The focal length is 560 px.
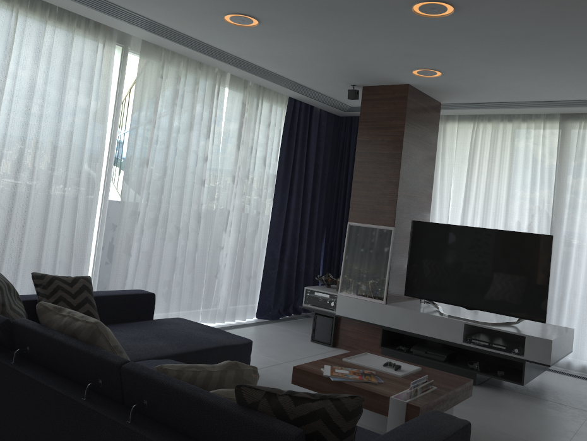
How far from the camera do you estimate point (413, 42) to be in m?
3.94

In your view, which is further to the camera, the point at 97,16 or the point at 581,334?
the point at 581,334

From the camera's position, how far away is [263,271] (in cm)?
636

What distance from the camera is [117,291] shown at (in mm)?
4188

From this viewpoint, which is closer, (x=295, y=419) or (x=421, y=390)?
(x=295, y=419)

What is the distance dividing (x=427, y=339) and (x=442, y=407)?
176 centimetres

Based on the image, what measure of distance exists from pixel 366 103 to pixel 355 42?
1.35m

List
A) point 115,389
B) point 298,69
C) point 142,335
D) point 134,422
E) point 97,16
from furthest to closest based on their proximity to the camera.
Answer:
point 298,69 > point 97,16 > point 142,335 > point 115,389 > point 134,422

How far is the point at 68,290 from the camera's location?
12.1 ft

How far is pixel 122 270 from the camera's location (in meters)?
4.83

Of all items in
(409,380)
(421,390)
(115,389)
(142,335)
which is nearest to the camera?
(115,389)

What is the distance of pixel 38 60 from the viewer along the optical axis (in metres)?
4.04

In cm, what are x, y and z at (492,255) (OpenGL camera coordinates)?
(169, -30, -476)

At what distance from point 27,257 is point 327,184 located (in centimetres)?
395

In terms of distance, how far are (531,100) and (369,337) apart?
2714mm

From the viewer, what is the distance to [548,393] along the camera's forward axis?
469cm

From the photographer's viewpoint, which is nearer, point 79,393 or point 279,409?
point 279,409

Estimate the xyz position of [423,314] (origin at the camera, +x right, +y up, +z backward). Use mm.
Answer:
(1126, -811, -4881)

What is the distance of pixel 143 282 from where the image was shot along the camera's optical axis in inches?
197

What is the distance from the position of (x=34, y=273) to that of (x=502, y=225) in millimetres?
4651

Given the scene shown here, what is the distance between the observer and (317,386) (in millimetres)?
3240

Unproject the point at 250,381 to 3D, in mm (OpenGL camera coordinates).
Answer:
(-163, -602, -2153)

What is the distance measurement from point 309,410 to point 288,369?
9.20 feet
